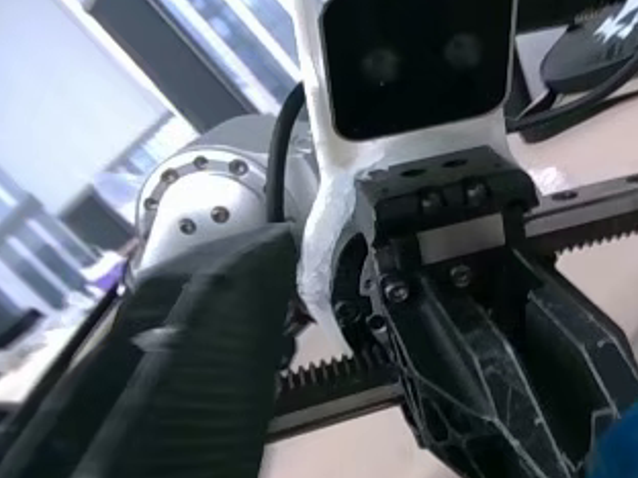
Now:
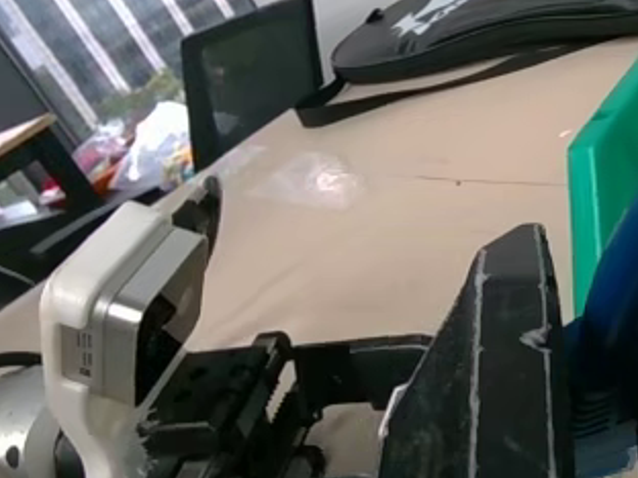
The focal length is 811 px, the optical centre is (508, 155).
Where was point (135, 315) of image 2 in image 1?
moved
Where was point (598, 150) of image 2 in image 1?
out of view
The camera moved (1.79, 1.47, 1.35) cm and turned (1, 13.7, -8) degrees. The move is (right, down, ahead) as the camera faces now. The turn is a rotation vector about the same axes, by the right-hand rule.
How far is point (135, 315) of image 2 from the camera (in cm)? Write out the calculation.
In image 1: it moved, so can't triangulate
Estimated depth ~ 20.4 cm
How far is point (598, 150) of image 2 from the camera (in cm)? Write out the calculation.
In image 1: out of view, so can't triangulate
Estimated depth ~ 24.0 cm
